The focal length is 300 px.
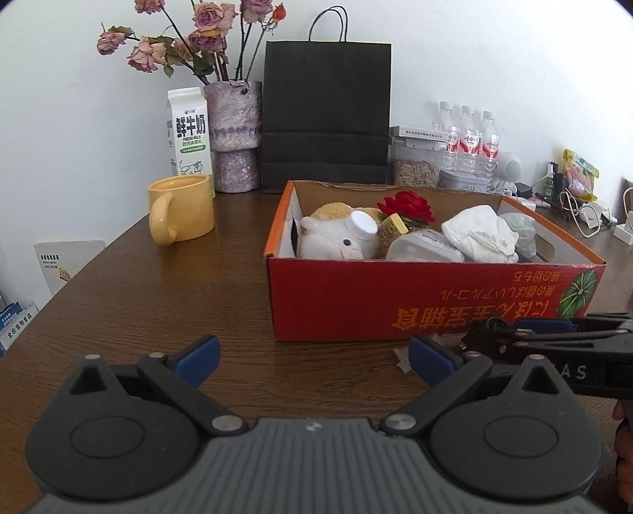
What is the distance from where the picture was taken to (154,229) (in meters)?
0.32

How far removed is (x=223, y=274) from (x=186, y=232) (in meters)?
0.12

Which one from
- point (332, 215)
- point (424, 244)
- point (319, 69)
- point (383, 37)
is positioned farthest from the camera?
point (383, 37)

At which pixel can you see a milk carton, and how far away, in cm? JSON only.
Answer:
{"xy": [189, 134], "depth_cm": 48.7}

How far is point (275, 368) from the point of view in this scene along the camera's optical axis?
0.641 feet

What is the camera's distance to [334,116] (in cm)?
53.0

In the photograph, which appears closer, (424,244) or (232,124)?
(424,244)

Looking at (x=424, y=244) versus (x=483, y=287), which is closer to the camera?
(x=483, y=287)

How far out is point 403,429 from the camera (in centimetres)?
5.6

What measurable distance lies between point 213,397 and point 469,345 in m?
0.18

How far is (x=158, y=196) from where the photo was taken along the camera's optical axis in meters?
0.34

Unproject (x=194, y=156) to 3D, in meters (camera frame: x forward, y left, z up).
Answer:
(0.511, 0.232, 0.208)

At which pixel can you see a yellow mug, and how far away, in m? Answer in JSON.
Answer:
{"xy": [181, 210], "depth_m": 0.358}

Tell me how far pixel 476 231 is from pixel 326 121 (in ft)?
1.31

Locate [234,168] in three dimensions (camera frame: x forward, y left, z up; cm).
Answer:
(58.1, 16.7, 20.1)

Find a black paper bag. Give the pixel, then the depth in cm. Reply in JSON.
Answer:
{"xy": [327, 114], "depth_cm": 52.9}

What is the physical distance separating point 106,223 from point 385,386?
90.9 centimetres

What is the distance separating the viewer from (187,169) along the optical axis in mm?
512

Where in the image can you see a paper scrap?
(403, 358)

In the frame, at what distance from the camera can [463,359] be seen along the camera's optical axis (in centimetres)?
9.5

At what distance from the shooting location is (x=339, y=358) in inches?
7.98
